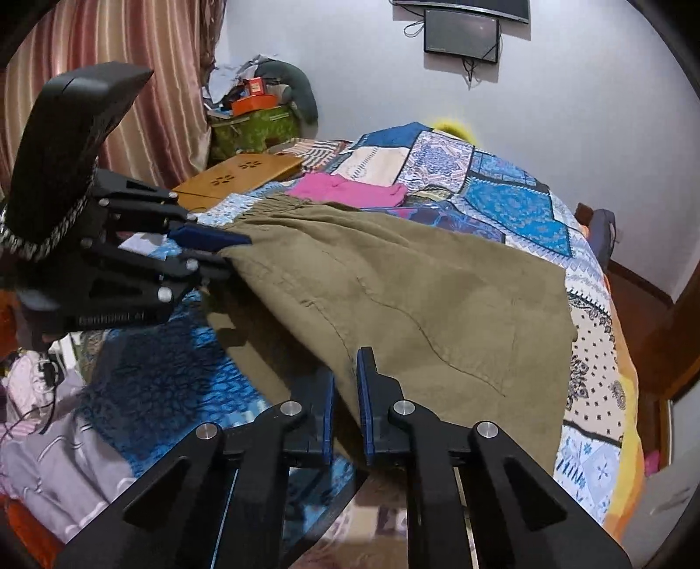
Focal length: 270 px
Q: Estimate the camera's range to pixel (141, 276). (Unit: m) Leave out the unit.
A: 0.100
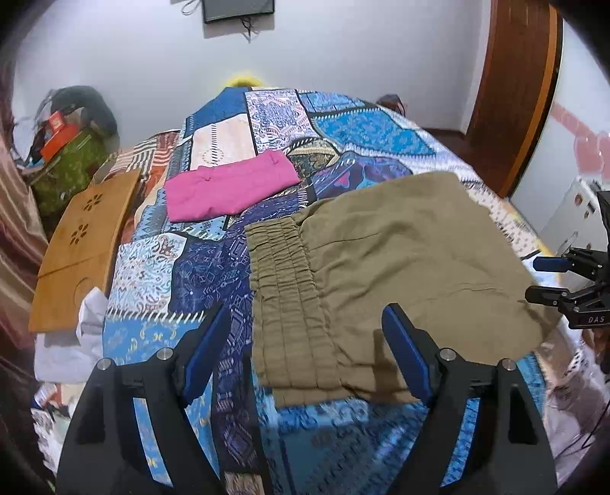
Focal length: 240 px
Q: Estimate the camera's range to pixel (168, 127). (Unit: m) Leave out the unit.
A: 1.193
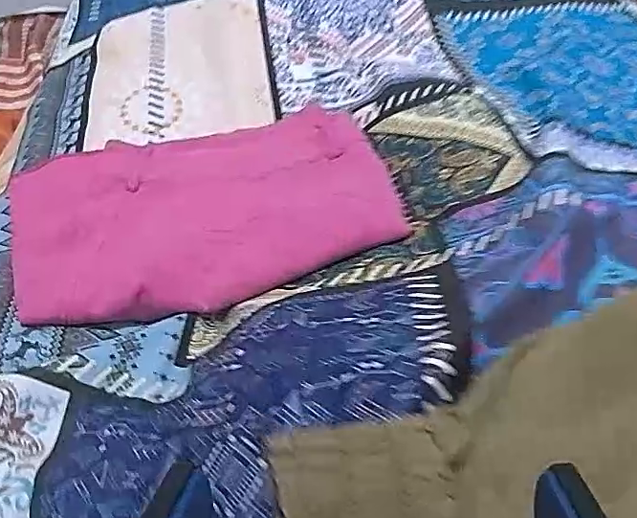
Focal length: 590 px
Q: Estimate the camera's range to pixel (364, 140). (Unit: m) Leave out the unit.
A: 0.416
